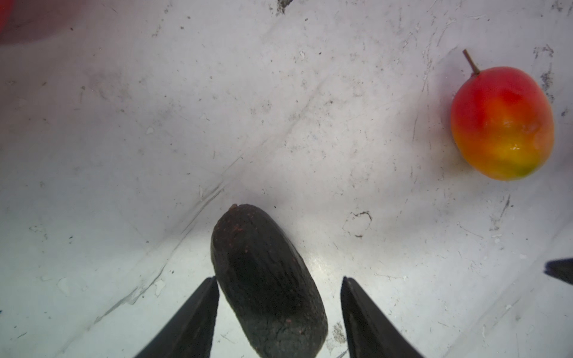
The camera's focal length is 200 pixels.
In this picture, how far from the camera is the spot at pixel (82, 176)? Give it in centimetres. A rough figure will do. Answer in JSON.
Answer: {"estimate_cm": 13}
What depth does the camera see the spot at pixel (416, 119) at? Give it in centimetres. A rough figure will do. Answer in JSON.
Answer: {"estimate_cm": 16}
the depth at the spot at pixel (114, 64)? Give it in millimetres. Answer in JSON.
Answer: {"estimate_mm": 124}
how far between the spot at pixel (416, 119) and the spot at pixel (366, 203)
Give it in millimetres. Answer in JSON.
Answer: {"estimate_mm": 75}
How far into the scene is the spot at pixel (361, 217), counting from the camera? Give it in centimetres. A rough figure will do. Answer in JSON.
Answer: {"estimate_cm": 16}
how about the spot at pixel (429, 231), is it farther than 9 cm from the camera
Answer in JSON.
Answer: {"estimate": true}
